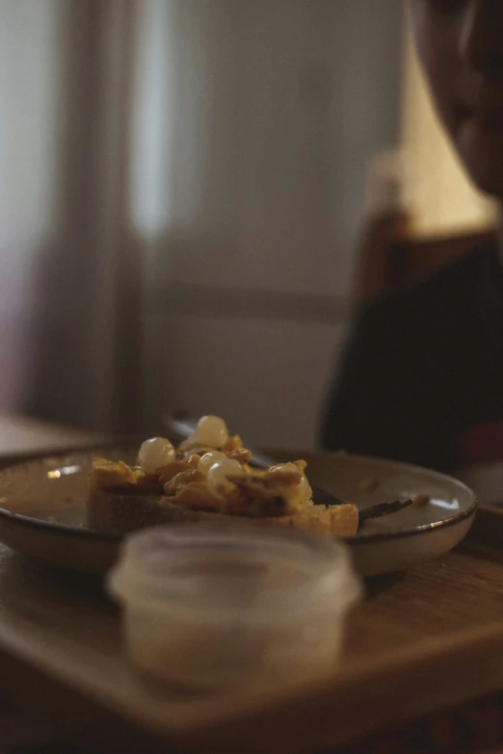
End to end, the slice of bread spans about 11.2 centimetres.
Out of the plastic container and the slice of bread, the one further from the camera is the slice of bread.
The longest side of the plastic container is approximately 7.7 centimetres.
